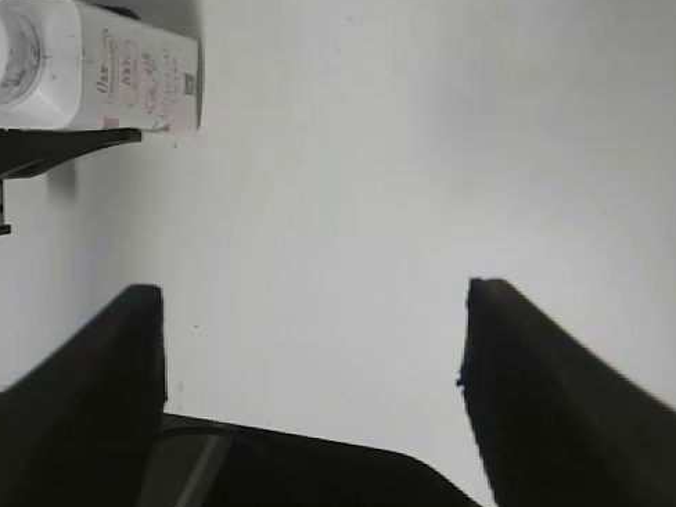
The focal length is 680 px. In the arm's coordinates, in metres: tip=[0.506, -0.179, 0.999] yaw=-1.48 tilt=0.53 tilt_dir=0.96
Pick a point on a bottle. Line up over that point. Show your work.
Bottle: at (104, 69)
Going straight down, the gripper lands at: (496, 201)
Error right in the image ≈ -0.153 m
Error up in the image ≈ 0.060 m
Image right, in the arm's axes = (cos(yaw), sin(yaw)) = (cos(-1.48), sin(-1.48)) = (0.091, -0.996)
Image up, in the arm's axes = (-sin(yaw), cos(yaw)) = (0.996, 0.091)
Move = error right × image right + error up × image up = -0.153 × (0.091, -0.996) + 0.060 × (0.996, 0.091) = (0.046, 0.158) m
Goal = tip + move = (0.506, -0.179) + (0.046, 0.158) = (0.552, -0.021) m
Distance to move = √(0.046² + 0.158²) = 0.165 m
Lined up to begin with (within 0.02 m)? 0.165 ≥ 0.02, so no
